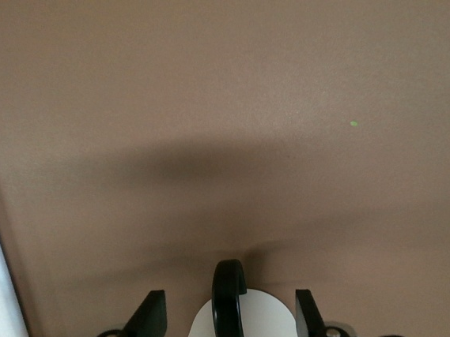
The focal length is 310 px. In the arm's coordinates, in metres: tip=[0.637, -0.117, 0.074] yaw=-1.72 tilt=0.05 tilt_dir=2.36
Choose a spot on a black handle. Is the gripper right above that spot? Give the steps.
Black handle: at (229, 304)
Where the gripper would land: (233, 282)
Error right in the picture: about -0.002 m
Error up in the picture: about -0.008 m
Picture right, in the arm's axes = (cos(yaw), sin(yaw)) = (cos(-1.72), sin(-1.72)) = (-0.149, -0.989)
Picture up, in the arm's axes = (-sin(yaw), cos(yaw)) = (0.989, -0.149)
Move = error right * picture right + error up * picture up = -0.002 * (-0.149, -0.989) + (-0.008) * (0.989, -0.149) = (-0.008, 0.003) m
Goal = tip + move = (0.637, -0.117) + (-0.008, 0.003) = (0.629, -0.114) m
Distance to move = sqrt((-0.008)^2 + 0.003^2) = 0.009 m
Lined up (within 0.02 m)? 0.009 < 0.02, so yes
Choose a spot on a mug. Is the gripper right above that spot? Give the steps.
Mug: at (268, 331)
Where the gripper would land: (233, 282)
Error right in the picture: about 0.021 m
Error up in the picture: about -0.035 m
Picture right, in the arm's axes = (cos(yaw), sin(yaw)) = (cos(-1.72), sin(-1.72)) = (-0.149, -0.989)
Picture up, in the arm's axes = (-sin(yaw), cos(yaw)) = (0.989, -0.149)
Move = error right * picture right + error up * picture up = 0.021 * (-0.149, -0.989) + (-0.035) * (0.989, -0.149) = (-0.038, -0.016) m
Goal = tip + move = (0.637, -0.117) + (-0.038, -0.016) = (0.599, -0.133) m
Distance to move = sqrt((-0.038)^2 + (-0.016)^2) = 0.041 m
Lined up (within 0.02 m)? 0.041 >= 0.02, so no
